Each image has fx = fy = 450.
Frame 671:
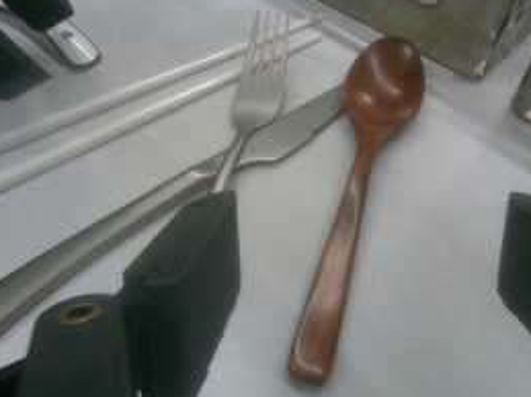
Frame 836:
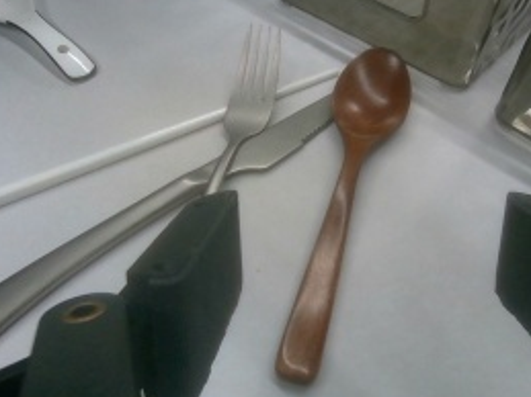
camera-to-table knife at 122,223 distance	203 mm
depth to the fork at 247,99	246 mm
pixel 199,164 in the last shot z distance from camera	226 mm
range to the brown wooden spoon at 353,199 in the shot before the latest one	187 mm
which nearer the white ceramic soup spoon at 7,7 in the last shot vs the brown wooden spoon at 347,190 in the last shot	The brown wooden spoon
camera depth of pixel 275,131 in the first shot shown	220 mm
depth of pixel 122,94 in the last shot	261 mm
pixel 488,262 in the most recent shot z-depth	181 mm
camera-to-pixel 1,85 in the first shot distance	199 mm
